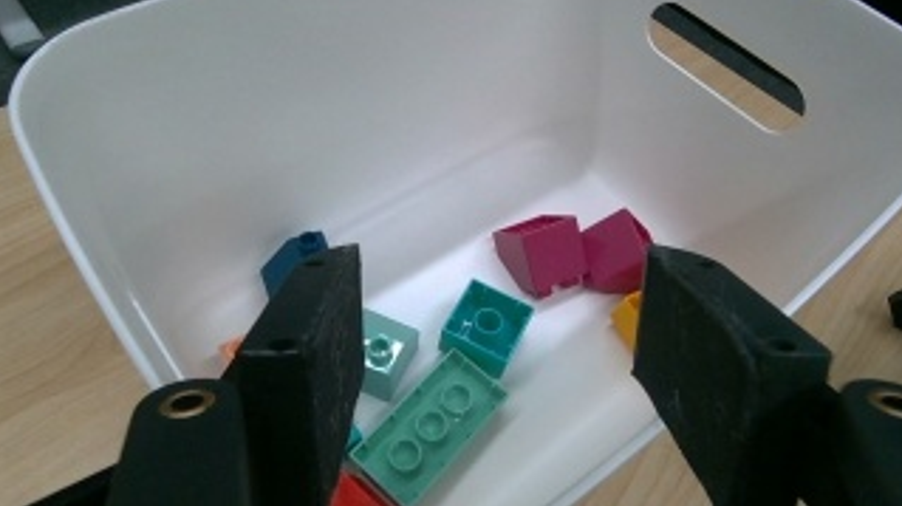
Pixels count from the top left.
To grasp the teal plastic brick at 434,422, the gripper must open about 0.031 m.
